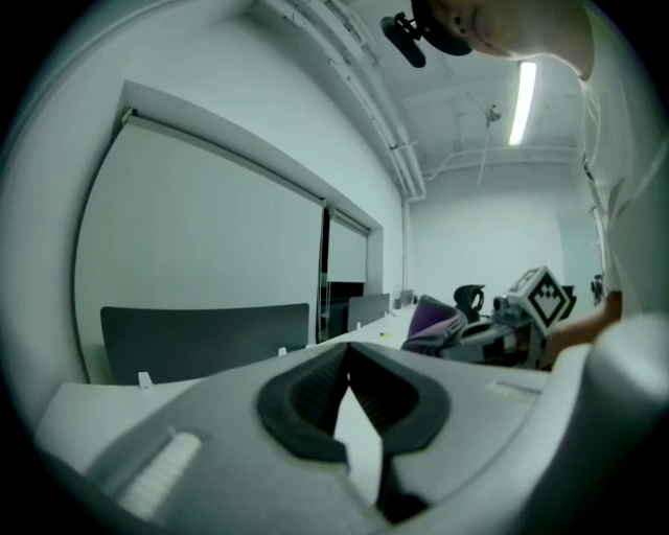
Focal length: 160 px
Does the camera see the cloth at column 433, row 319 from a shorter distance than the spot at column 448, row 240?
yep
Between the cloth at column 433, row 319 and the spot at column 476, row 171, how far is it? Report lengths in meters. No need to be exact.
It comes to 3.9 m.
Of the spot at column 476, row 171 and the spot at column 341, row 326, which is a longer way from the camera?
The spot at column 476, row 171, it's more distant.
